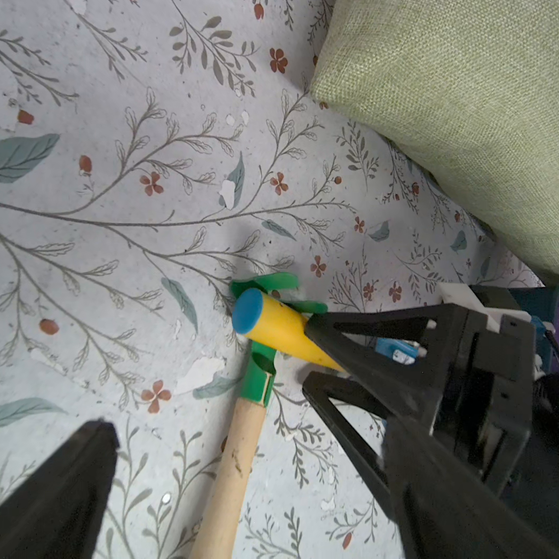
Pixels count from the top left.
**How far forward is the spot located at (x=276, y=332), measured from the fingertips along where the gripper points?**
approx. 94mm

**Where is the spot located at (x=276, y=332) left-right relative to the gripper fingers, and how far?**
right: 10mm

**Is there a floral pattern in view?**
yes, leaves and flowers

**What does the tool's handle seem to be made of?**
The handle seems to be made of wood.

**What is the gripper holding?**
yellow cylinder with a blue end

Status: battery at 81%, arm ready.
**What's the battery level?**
81%

